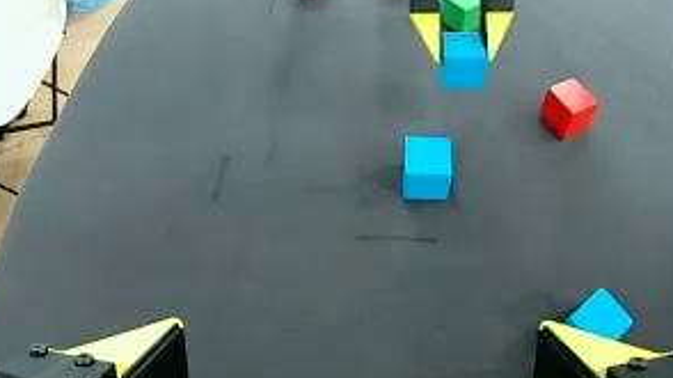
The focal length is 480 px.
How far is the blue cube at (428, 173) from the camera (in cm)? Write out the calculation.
Actual size ≈ 4.2 cm
Endpoints: (428, 136), (428, 200)
Apparent size = 200 − 136 = 64 px
Depth = focal length × actual size ÷ apparent size = 480 × 4.2 ÷ 64 = 31.5 cm
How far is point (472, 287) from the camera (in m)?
0.285
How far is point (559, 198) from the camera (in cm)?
32.1
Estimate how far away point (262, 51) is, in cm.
42.7
